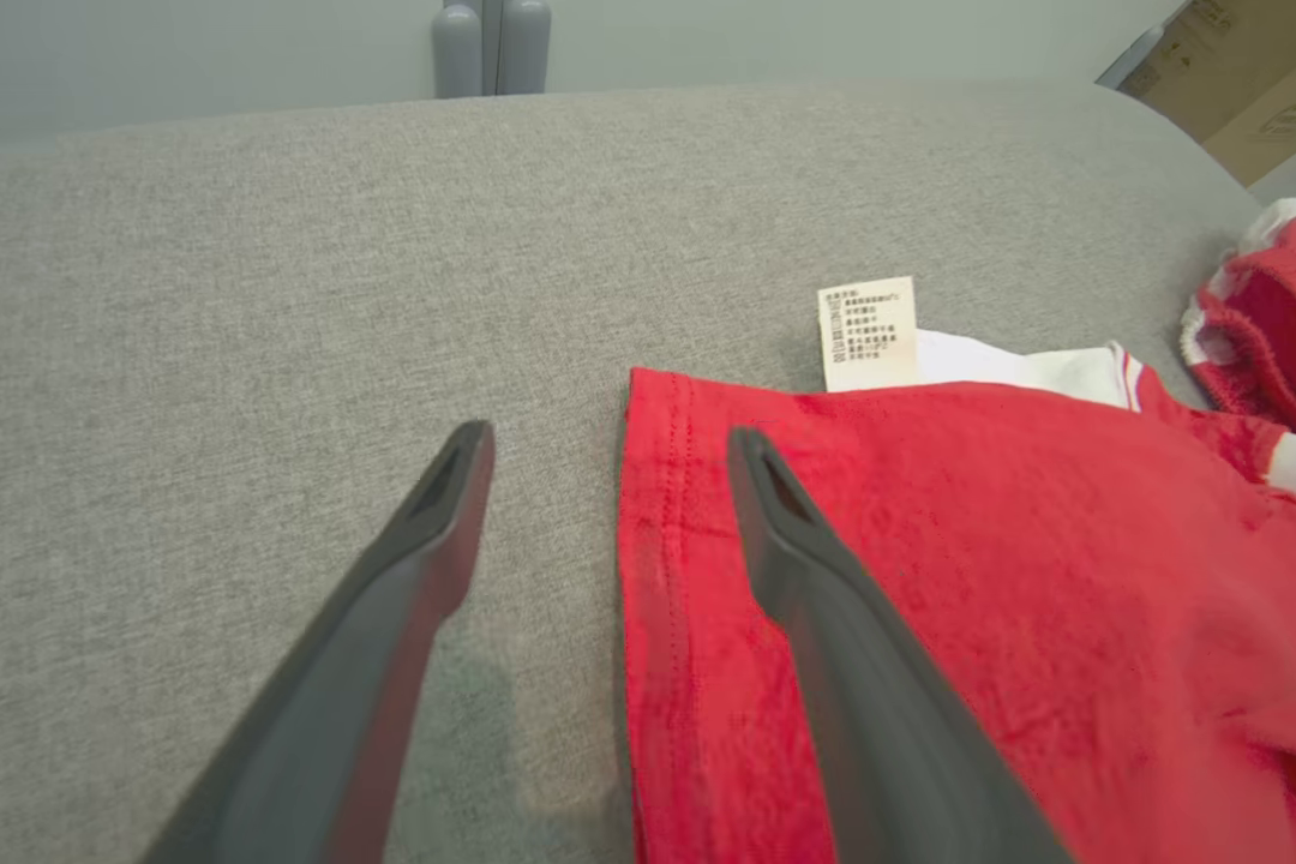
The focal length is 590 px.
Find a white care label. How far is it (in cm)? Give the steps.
Pixel: (867, 316)
Endpoints: (864, 282), (874, 388)
Apparent size = sqrt((874 - 864)^2 + (388 - 282)^2) = 106 px
Actual size: about 2.9 cm
Depth = focal length * actual size / apparent size = 590 * 2.9 / 106 = 16.1 cm
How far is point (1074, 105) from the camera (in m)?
0.32
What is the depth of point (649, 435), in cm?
15.3
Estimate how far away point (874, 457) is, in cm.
15.3
